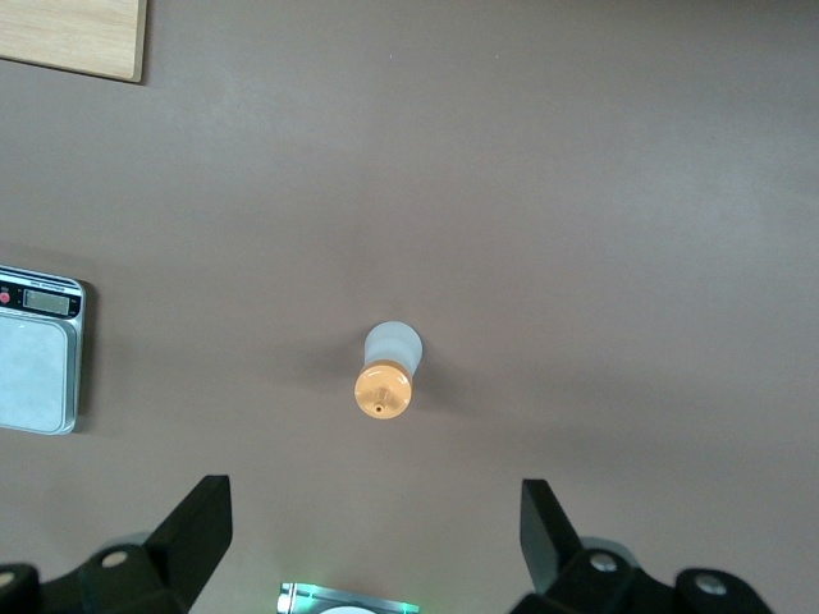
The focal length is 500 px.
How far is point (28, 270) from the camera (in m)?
0.607
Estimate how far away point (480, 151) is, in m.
0.567
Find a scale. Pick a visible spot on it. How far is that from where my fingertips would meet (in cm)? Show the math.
Where the fingertips would meet: pixel (379, 489), depth: about 16.4 cm
Scale: pixel (41, 306), depth: about 59.4 cm
Forward = object depth - fingertip depth = 59.4 - 16.4 = 43.0 cm
Right of the fingertips: about -43.9 cm
Down from the fingertips: about -6.3 cm
Distance = sqrt(forward^2 + right^2 + down^2) = sqrt(43.0^2 + (-43.9)^2 + (-6.3)^2) = 61.8 cm
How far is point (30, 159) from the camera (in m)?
0.582
